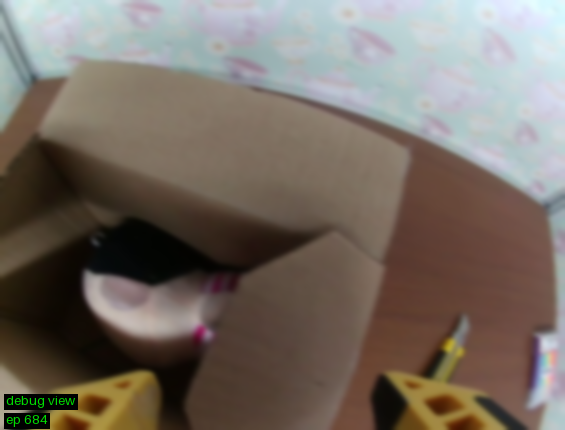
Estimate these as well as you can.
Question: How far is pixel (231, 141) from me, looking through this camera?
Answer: about 14.8 cm

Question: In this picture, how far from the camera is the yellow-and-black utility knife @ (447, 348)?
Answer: about 28.6 cm

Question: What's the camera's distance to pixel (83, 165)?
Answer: about 15.5 cm

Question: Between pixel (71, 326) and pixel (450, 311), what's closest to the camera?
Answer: pixel (71, 326)

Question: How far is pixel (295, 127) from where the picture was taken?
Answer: about 15.2 cm

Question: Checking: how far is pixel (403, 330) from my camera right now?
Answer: about 29.8 cm

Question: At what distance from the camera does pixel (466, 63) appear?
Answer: about 27.8 cm

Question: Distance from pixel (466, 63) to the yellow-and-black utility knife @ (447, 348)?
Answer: about 37.4 cm

